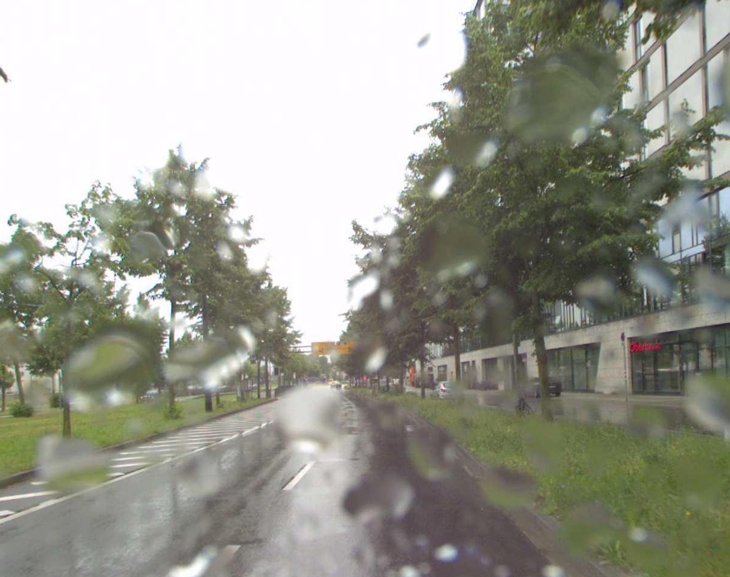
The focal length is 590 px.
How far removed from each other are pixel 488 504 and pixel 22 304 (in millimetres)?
32617

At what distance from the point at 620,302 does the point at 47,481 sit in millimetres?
11372

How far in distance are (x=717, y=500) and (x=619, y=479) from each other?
4.35 feet

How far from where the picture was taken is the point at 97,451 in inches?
489

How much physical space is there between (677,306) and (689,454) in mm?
27254

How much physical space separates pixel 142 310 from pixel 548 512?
5299cm

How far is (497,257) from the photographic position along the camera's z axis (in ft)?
53.7

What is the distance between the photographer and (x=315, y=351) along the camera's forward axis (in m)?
78.5

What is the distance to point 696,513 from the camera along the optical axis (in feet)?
14.8

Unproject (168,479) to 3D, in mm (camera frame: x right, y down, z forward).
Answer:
(-3303, 3185, 9475)

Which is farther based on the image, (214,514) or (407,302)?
(407,302)

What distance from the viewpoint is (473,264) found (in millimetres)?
15771

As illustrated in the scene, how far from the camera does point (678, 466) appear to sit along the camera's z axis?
23.2 ft

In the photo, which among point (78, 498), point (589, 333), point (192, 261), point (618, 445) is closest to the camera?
point (78, 498)

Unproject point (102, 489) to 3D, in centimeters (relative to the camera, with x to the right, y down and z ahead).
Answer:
(-408, 308, 869)

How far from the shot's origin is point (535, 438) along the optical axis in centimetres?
1053

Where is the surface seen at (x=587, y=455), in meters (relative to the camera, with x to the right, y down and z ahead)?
(3.50, 2.61, 8.93)

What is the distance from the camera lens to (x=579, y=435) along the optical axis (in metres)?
12.1

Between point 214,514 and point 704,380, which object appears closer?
point 214,514

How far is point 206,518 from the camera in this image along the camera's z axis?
6.61m

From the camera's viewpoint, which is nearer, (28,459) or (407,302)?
(28,459)

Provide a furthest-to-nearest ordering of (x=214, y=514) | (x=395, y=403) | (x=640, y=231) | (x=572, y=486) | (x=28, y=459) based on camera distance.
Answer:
(x=395, y=403), (x=640, y=231), (x=28, y=459), (x=214, y=514), (x=572, y=486)

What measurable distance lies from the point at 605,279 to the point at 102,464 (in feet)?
38.2
